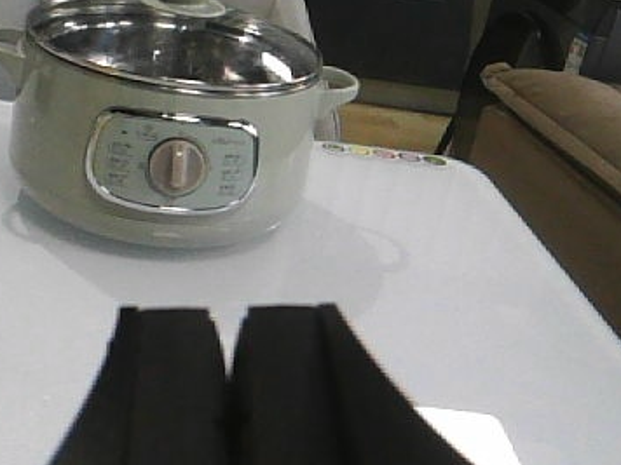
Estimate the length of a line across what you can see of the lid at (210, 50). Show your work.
Physical span ≈ 22.6 cm
Edges: (27, 31), (319, 62)
Span in pixels = √((319 − 27)² + (62 − 31)²) = 294 px
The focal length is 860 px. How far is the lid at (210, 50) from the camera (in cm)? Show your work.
Depth = focal length × physical span ÷ span in pixels = 860 × 22.6 ÷ 294 = 66.1 cm
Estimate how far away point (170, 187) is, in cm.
59.3
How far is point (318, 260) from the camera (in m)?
0.682
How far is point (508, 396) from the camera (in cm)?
55.5
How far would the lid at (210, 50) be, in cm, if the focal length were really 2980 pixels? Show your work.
Depth = focal length × physical span ÷ span in pixels = 2980 × 22.6 ÷ 294 = 229.1 cm
